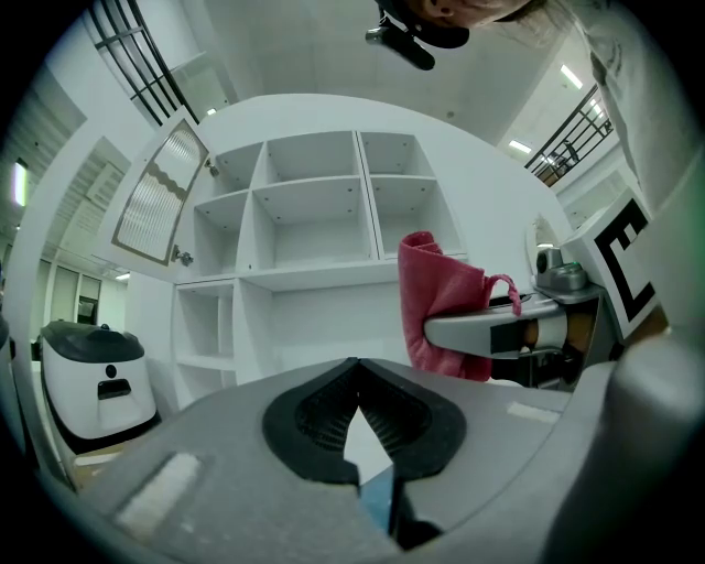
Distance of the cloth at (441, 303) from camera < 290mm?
Yes
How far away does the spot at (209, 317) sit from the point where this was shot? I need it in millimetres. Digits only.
531
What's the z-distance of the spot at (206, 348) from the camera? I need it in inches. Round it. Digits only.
19
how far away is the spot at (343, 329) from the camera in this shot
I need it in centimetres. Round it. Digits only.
63
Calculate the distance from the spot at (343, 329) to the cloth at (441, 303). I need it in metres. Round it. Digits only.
0.55
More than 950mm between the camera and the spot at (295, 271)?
No
